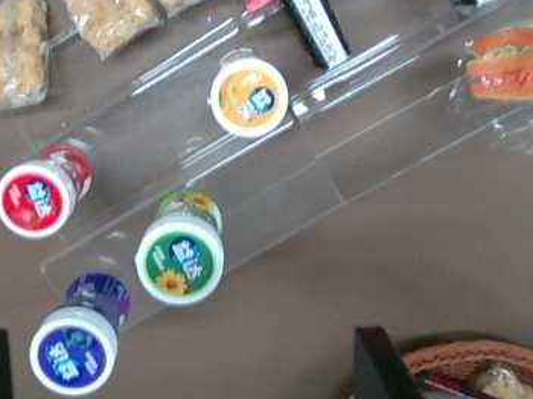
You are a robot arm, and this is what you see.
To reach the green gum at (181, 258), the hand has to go left.
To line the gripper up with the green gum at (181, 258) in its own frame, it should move 1.8 cm left and 5.3 cm down.
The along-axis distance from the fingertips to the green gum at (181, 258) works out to 20.8 cm.
